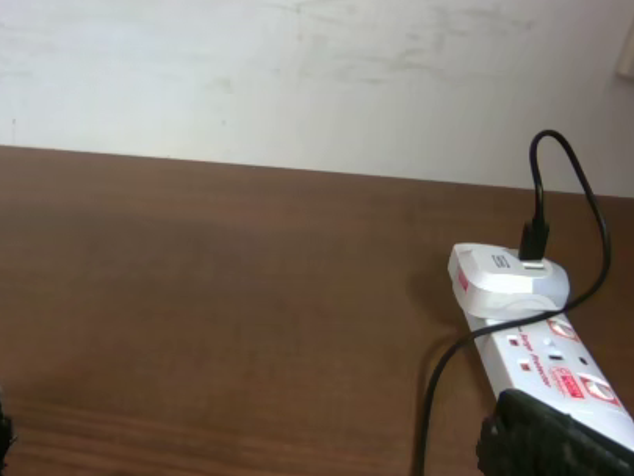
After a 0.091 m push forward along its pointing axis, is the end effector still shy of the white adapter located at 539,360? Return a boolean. true
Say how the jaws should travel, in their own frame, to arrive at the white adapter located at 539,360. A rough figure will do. Move 7 in to the right, 5 in down and 7 in forward.
